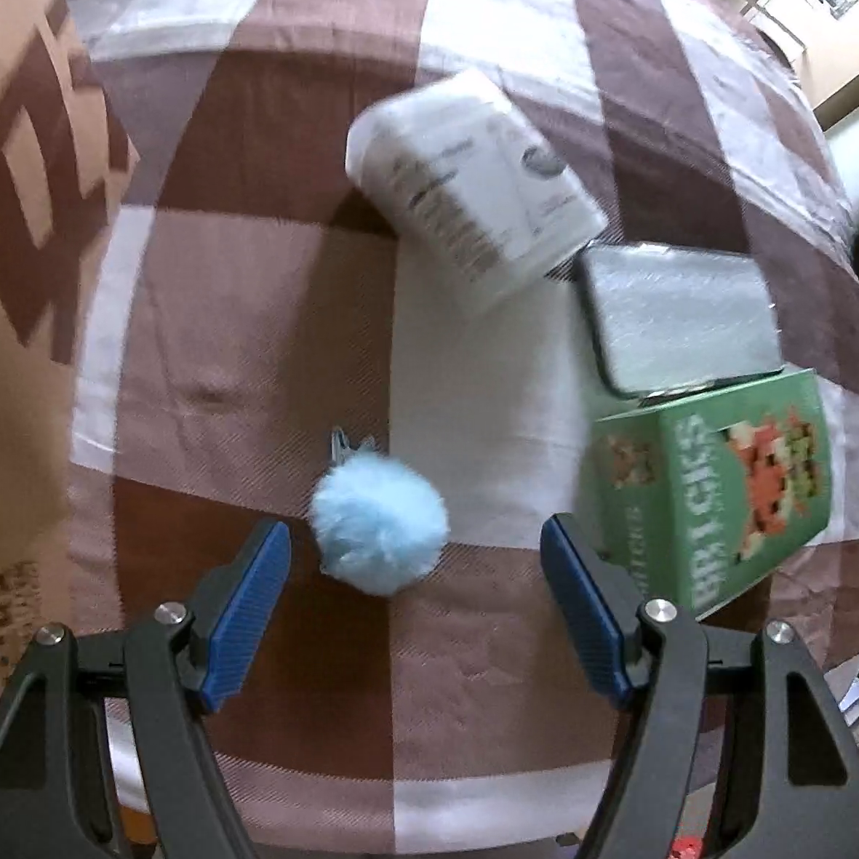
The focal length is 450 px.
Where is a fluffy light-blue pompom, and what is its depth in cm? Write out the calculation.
Position in the image: (379, 528)
Endpoints: (311, 495), (446, 544)
Apparent size = √((446 - 311)² + (544 - 495)²) = 144 px
Physical size ≈ 4.2 cm
Distance = focal length × physical size / apparent size = 450 × 4.2 / 144 = 13.1 cm
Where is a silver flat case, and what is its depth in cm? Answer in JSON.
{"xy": [679, 316], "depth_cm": 17.7}
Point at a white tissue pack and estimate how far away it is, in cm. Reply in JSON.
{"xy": [476, 185], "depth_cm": 12.9}
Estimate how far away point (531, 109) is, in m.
0.186
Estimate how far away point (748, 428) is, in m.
0.131
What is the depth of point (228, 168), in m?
0.157
